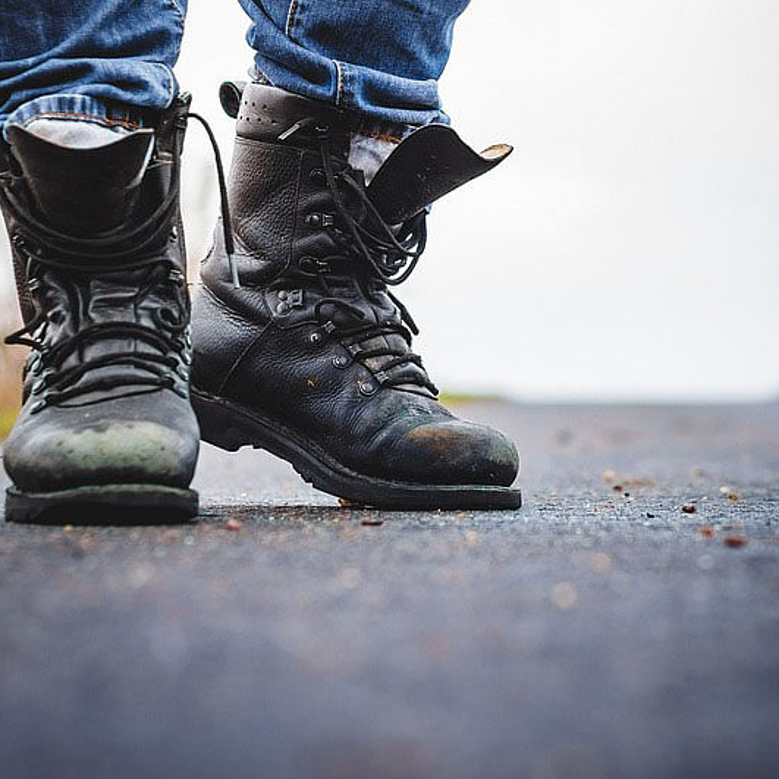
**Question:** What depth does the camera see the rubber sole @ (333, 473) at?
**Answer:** The scene depth at the rubber sole @ (333, 473) is 114.9 centimeters.

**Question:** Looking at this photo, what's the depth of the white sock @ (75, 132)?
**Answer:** From the viewpoint of this photo, the white sock @ (75, 132) is 106.4 centimeters away.

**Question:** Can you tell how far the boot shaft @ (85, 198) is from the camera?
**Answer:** From the lens, the boot shaft @ (85, 198) is about 107.7 centimeters away.

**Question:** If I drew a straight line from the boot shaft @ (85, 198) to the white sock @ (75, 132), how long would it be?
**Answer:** As the crow flies, the boot shaft @ (85, 198) to the white sock @ (75, 132) is 4.0 centimeters.

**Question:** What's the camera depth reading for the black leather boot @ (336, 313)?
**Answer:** From the lens, the black leather boot @ (336, 313) is about 117.9 centimeters away.

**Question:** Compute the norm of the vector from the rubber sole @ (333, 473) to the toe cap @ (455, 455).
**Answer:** distance from the rubber sole @ (333, 473) to the toe cap @ (455, 455) is roughly 8.2 centimeters

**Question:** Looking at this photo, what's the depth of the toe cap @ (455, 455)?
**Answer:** The toe cap @ (455, 455) sits 112.1 centimeters from the camera.

